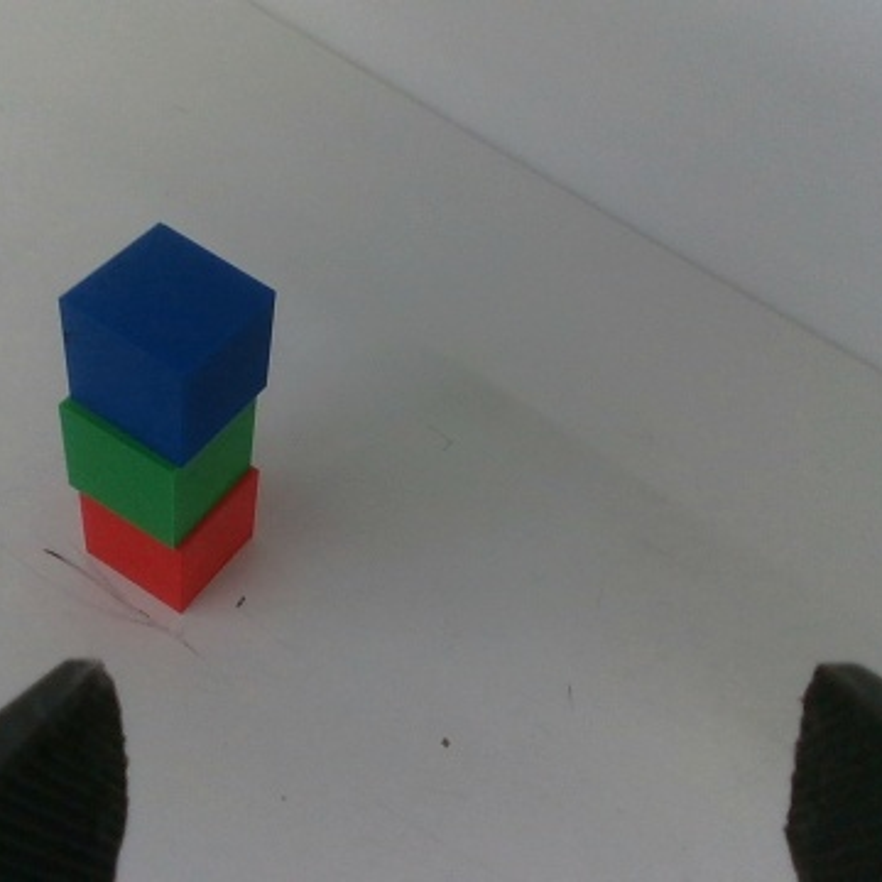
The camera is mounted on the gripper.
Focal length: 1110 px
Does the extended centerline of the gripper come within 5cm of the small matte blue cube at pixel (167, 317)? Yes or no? No
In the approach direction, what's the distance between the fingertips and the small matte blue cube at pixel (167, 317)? Approximately 24.8cm
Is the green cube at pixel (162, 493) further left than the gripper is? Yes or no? Yes
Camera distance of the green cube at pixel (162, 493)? Approximately 40.0cm
